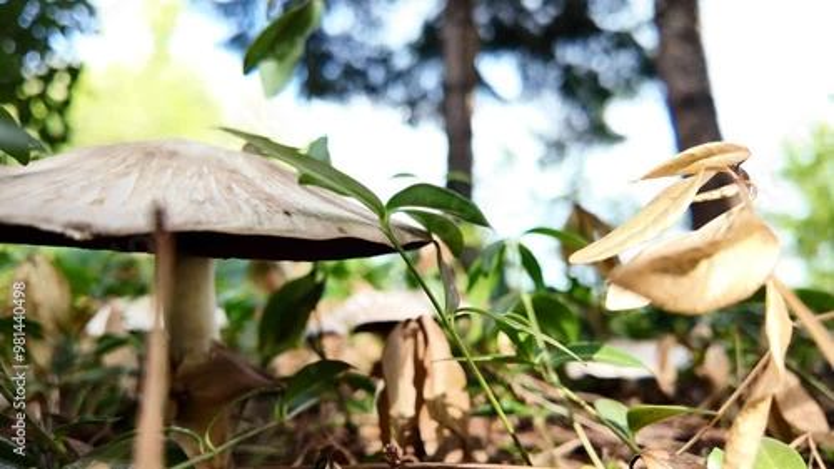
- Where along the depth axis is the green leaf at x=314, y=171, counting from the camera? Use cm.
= 32.4
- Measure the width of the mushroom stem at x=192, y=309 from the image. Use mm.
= 17
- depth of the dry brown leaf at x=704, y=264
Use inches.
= 10.4
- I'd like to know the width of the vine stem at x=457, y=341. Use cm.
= 0.2
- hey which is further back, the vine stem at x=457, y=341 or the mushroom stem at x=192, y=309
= mushroom stem
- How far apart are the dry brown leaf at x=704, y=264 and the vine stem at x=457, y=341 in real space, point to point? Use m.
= 0.095
